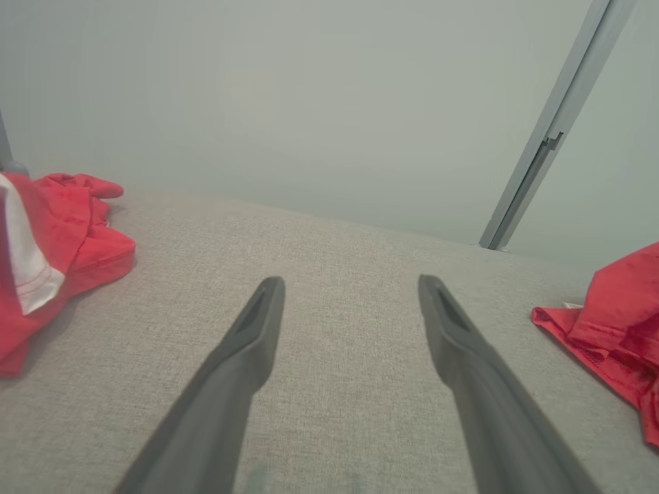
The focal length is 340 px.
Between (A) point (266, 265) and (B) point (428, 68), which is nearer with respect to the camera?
(A) point (266, 265)

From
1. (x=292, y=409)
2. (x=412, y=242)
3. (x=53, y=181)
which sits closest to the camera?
(x=292, y=409)

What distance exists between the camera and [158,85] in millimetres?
591

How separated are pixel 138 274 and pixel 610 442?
13.80 inches

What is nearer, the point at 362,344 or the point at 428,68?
the point at 362,344

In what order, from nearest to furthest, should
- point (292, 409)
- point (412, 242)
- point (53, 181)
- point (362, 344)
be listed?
point (292, 409) < point (362, 344) < point (53, 181) < point (412, 242)

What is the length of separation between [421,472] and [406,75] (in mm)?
582

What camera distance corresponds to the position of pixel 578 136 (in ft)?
2.00

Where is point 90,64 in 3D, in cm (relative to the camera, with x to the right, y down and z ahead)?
(-39.3, -30.0, 57.8)

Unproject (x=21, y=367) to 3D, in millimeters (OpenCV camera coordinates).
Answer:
(-162, 63, 179)

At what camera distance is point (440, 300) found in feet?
0.29

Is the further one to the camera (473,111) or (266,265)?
(473,111)

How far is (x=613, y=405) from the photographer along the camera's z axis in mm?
218

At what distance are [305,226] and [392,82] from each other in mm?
349

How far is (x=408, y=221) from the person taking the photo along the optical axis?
0.70 metres

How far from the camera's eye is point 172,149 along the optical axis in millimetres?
644

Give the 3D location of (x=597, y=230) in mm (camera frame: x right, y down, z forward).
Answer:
(597, -39, 695)

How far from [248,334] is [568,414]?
0.24 meters

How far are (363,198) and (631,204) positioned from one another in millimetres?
576

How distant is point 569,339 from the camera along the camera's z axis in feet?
0.85

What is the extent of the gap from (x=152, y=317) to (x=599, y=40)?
0.77 m

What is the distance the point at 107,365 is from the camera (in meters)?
0.19

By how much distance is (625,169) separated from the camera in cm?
62.6
